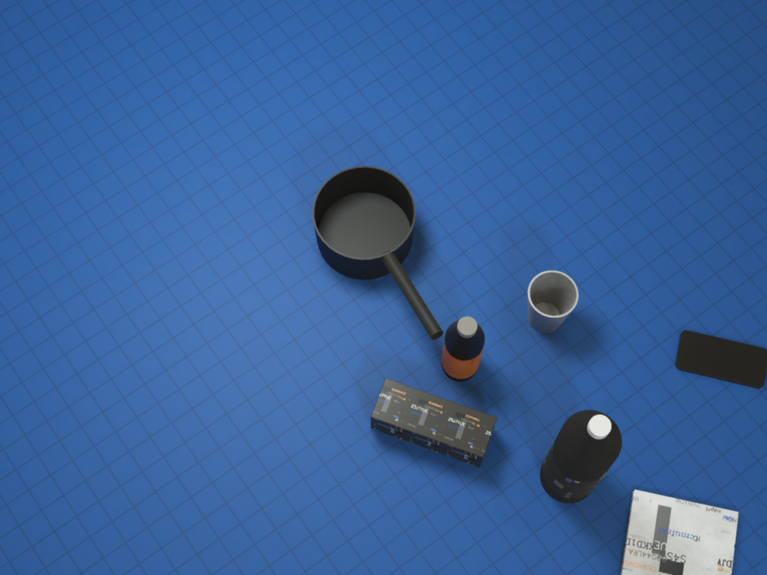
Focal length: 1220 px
What's the distance from my viewpoint to the pot near column 369, row 230 (cm)? Answer: 209
What's the distance from my viewpoint to pixel column 88, row 248 (cm)? Answer: 208
What's the distance from my viewpoint to the bottle near column 580, row 456 (cm)? Answer: 170
What's the distance from my viewpoint to pixel column 409, row 242 (cm)? Answer: 203
What's the distance from my viewpoint to the box near column 432, row 422 (cm)? Answer: 190
